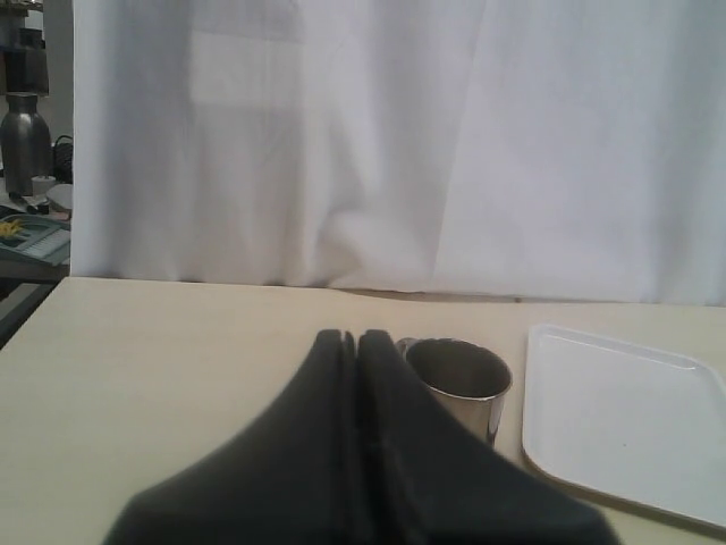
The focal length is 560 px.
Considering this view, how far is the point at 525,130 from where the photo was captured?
0.66 metres

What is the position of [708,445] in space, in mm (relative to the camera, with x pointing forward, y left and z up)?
(491, -303, -173)

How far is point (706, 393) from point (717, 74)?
37.5cm

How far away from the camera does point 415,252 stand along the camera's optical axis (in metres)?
0.69

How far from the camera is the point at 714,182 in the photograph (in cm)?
71.8

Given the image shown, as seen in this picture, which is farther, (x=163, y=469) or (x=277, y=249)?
(x=277, y=249)

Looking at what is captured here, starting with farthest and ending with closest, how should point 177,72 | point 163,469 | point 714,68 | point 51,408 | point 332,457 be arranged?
point 714,68 > point 177,72 > point 51,408 > point 163,469 > point 332,457

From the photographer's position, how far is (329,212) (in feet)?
2.21

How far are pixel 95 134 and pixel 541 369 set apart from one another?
534 mm

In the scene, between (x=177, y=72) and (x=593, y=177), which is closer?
(x=177, y=72)

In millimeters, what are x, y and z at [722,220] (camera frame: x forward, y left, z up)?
(740, -474, 34)

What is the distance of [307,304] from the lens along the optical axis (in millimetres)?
665

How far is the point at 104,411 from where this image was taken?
458 millimetres

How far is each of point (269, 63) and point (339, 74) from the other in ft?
0.25

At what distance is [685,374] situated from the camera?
601mm

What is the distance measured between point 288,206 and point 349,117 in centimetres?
12.7

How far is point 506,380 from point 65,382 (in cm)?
37.2

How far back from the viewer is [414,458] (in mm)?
69

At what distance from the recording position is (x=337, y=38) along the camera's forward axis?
1.964 feet

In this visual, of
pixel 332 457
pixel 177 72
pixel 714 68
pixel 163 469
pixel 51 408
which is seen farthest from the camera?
pixel 714 68

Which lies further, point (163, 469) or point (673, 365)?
point (673, 365)

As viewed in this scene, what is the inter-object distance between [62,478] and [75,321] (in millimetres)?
227

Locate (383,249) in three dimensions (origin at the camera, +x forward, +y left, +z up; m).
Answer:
(0.685, -0.029, -0.003)
